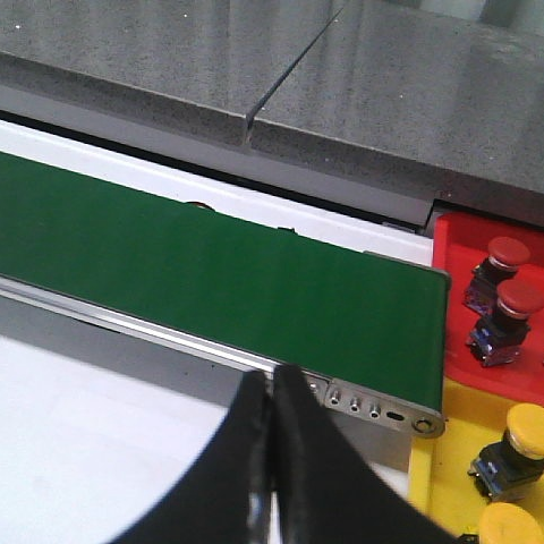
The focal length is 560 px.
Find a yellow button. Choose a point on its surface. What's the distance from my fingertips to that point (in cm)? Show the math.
Where the fingertips would meet: at (281, 412), depth ≈ 11.7 cm
Yellow button: at (506, 524), depth ≈ 31.3 cm
Forward = object depth − fingertip depth = 31.3 − 11.7 = 19.6 cm
Right of the fingertips ≈ 13.0 cm
Down from the fingertips ≈ 11.6 cm
Straight-line distance = √(forward² + right² + down²) = √(19.6² + 13.0² + 11.6²) = 26.2 cm
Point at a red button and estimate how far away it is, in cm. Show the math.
Location: (506, 249)
Edges: (489, 251), (529, 251)
Size in the image = 529 − 489 = 40 px
Real size ≈ 3.6 cm
Depth = focal length × real size / size in the image = 560 × 3.6 / 40 = 50.4 cm
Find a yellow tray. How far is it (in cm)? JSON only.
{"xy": [443, 492], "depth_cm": 40.6}
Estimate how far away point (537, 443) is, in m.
0.357
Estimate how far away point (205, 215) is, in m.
0.511
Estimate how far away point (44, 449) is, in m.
0.397
